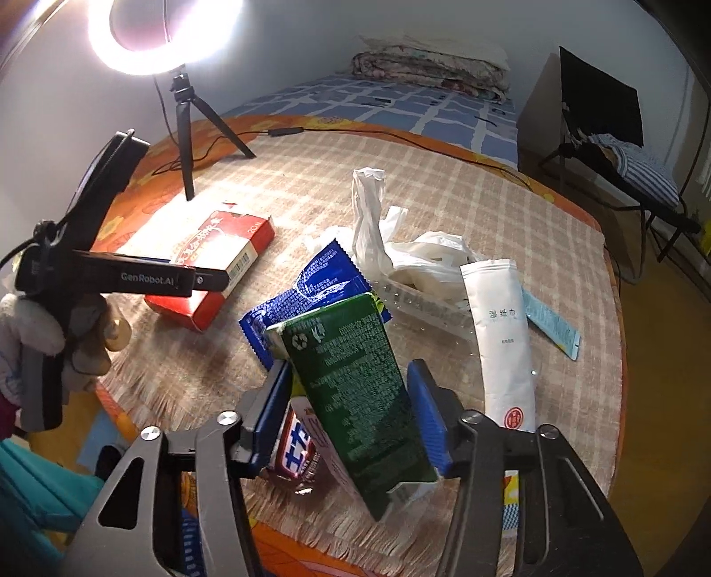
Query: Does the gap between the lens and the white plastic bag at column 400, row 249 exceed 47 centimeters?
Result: No
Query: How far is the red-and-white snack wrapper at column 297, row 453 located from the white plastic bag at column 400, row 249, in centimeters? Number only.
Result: 16.2
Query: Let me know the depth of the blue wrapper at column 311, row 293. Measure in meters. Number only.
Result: 0.178
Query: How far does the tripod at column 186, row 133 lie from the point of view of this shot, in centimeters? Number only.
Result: 30.2
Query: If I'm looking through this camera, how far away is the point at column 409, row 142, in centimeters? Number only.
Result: 40.9
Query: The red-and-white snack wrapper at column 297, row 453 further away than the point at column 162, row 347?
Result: No
